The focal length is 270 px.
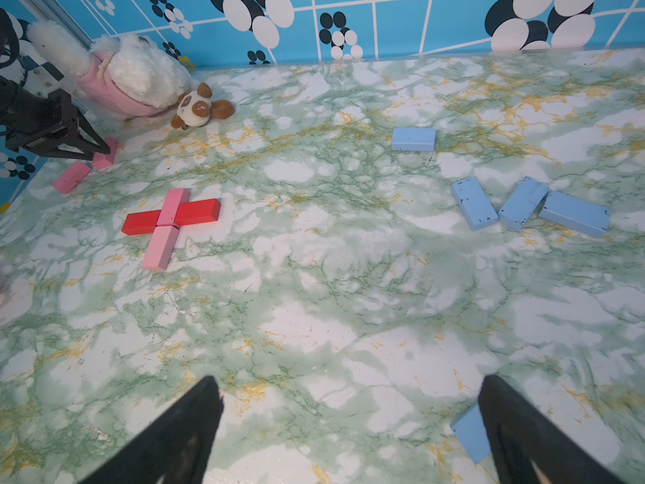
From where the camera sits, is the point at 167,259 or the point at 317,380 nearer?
the point at 317,380

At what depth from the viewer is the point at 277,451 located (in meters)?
0.267

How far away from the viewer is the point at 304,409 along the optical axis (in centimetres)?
27.6

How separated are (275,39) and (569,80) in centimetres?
52.4

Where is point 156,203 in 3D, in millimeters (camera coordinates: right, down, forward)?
(-266, -58, 460)

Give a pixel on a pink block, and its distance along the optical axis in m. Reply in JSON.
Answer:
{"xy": [173, 207], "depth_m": 0.428}

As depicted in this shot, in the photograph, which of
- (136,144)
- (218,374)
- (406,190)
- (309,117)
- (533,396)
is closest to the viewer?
(533,396)

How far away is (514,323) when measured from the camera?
0.260 meters

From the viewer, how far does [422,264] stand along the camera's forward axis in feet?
1.009

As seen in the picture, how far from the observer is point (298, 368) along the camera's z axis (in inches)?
11.54

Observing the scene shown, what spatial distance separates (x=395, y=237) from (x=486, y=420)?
0.843 feet

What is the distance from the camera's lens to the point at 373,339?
28.7 cm

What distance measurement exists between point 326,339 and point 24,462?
0.349m

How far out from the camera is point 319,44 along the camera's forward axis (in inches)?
21.18

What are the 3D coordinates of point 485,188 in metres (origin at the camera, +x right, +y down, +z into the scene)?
(0.208, -0.063, 0.328)

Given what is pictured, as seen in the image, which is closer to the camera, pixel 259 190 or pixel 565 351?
pixel 565 351

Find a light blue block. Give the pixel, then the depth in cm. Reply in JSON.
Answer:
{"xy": [470, 432], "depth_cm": 22.8}

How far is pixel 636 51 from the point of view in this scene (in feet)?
1.200

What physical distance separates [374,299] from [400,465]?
5.55 inches
